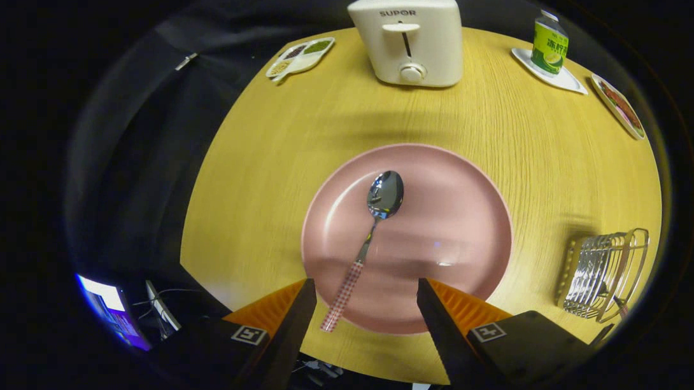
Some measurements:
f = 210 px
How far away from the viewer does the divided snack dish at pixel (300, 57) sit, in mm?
~379 millimetres
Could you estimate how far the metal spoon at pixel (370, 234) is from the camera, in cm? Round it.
~20 centimetres
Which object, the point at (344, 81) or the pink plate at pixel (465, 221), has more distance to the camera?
The point at (344, 81)
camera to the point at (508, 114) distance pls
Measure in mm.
~190 millimetres
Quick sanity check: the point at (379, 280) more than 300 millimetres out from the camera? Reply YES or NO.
NO
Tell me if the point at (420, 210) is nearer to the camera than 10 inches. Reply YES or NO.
YES
